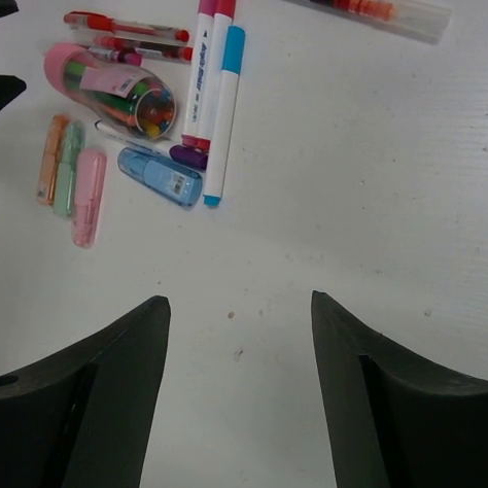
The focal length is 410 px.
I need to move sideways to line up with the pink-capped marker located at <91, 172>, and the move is 13.3 cm to the left.
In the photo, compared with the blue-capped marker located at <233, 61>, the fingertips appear lower.
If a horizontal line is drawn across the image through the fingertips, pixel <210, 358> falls below it.
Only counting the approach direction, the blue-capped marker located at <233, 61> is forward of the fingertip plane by 19.4 cm.
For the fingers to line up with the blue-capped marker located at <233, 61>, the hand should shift 0.8 cm to the left.
